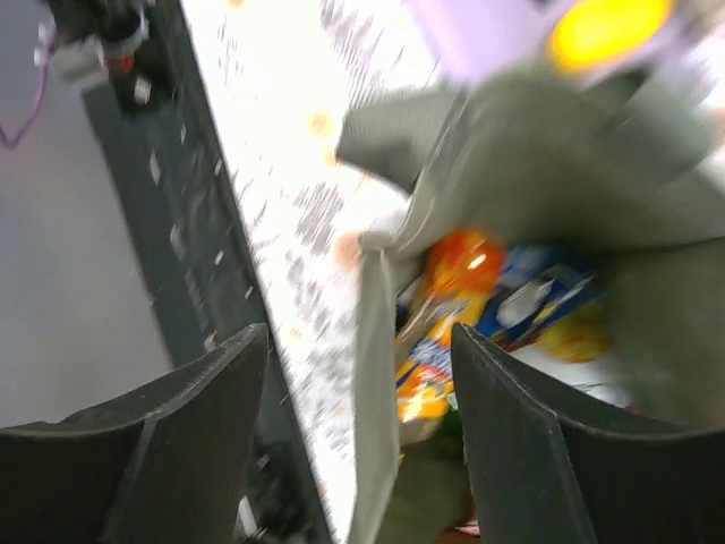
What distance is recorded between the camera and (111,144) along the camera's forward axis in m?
0.520

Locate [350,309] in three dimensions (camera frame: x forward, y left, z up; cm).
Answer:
(49.2, 1.4, -3.6)

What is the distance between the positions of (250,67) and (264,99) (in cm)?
4.1

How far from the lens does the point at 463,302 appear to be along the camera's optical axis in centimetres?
38.5

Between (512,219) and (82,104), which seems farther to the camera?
(82,104)

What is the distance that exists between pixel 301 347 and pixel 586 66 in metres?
0.407

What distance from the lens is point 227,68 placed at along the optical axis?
50.7cm

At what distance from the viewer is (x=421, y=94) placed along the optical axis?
17.8 cm

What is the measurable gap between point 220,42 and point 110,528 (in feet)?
1.821

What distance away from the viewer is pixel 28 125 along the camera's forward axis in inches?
20.91

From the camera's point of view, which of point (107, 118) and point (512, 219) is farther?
point (107, 118)

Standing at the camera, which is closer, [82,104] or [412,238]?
[412,238]

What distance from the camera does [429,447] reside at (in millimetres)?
432

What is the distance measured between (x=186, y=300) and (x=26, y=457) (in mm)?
494

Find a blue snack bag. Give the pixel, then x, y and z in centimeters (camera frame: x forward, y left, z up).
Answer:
(545,295), at (38.8, -16.0, -1.6)

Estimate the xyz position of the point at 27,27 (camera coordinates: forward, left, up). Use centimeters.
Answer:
(53.2, 40.5, 30.1)

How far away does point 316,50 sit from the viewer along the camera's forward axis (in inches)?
19.55

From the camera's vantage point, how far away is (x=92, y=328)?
52.2cm
